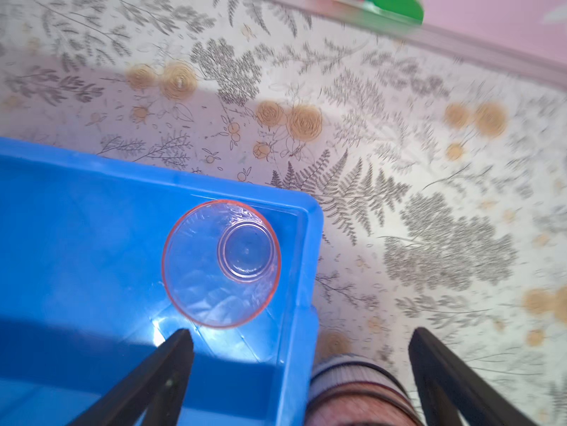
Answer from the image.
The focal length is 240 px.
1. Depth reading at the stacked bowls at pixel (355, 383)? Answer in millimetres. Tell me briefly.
Its depth is about 187 mm.
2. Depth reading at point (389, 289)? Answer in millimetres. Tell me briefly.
Its depth is about 265 mm.
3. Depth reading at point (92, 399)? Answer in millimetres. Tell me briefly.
Its depth is about 270 mm.
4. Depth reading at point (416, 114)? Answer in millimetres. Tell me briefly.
Its depth is about 262 mm.
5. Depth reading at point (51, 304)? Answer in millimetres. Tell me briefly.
Its depth is about 278 mm.
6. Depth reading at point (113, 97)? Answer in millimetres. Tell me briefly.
Its depth is about 279 mm.
